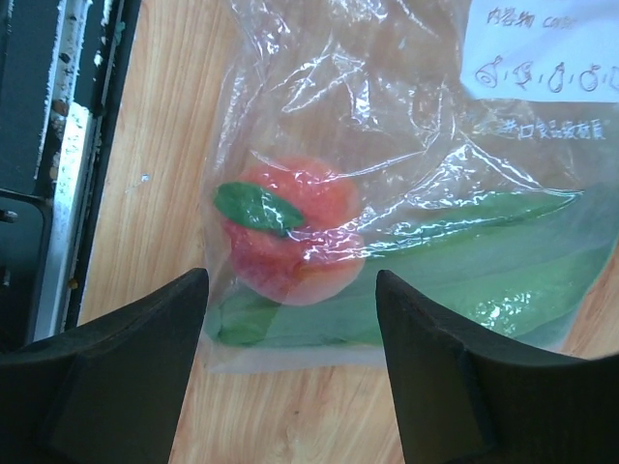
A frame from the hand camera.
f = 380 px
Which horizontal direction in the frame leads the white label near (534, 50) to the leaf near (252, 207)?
left
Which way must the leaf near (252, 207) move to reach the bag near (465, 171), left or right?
right
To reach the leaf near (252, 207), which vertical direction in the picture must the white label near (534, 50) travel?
down
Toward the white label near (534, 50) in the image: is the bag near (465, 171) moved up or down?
up
